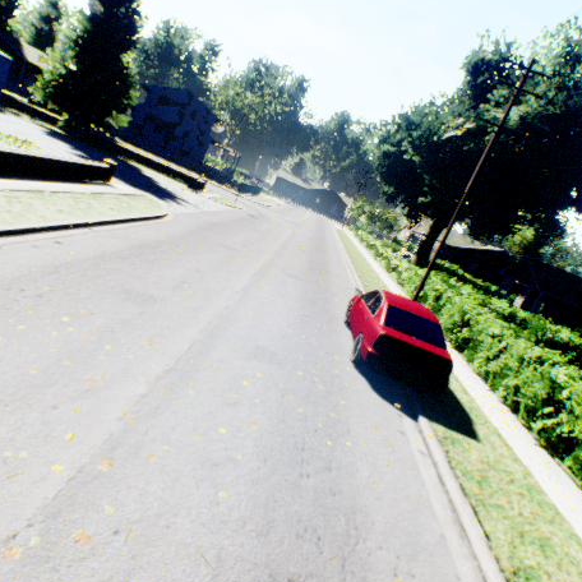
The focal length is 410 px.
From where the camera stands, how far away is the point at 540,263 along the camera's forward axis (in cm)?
3538

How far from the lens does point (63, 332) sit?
569 centimetres

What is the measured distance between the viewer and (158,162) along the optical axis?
31.0 m

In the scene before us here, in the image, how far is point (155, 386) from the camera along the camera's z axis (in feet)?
18.0

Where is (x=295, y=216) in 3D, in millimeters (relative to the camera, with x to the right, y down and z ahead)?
(519, -9553, 50514)

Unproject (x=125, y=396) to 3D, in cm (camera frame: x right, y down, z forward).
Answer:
(-199, 124, 504)

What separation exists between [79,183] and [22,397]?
41.8 feet

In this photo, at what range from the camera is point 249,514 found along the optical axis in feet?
13.9

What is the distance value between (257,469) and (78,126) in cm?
3342

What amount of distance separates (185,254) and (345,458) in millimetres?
8106

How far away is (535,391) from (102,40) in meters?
31.6

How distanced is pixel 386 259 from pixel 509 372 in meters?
21.0

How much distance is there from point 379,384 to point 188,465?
5.45m

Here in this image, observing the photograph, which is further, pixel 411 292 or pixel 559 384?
pixel 411 292

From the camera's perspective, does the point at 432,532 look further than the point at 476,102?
No

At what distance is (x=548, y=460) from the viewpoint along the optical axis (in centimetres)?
883

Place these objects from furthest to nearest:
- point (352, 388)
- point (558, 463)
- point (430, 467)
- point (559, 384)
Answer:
point (559, 384) > point (558, 463) > point (352, 388) > point (430, 467)

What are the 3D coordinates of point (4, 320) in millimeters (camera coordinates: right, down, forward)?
(-3757, 369, 5354)

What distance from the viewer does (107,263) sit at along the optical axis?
8793 mm

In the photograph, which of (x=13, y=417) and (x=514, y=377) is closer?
(x=13, y=417)

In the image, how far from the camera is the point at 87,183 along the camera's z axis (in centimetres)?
1536

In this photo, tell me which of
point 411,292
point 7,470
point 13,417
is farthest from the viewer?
point 411,292

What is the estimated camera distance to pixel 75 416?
4.40 metres
